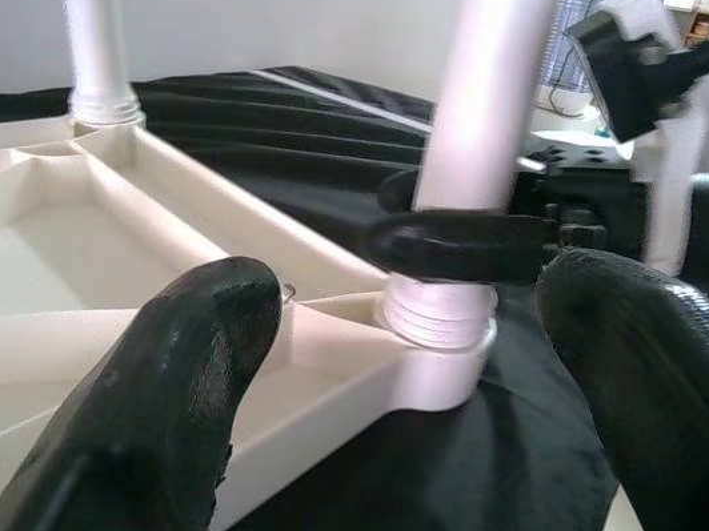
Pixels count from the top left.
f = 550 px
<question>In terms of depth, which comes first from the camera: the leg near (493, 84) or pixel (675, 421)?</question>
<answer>pixel (675, 421)</answer>
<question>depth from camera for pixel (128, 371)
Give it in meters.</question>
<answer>0.063 meters</answer>
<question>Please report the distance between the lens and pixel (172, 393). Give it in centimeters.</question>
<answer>6.2 centimeters</answer>
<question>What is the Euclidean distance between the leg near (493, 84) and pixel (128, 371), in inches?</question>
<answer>6.8 inches</answer>
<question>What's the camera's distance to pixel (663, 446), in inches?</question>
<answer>2.6 inches</answer>
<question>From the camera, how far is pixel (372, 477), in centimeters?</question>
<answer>22.4 centimeters</answer>
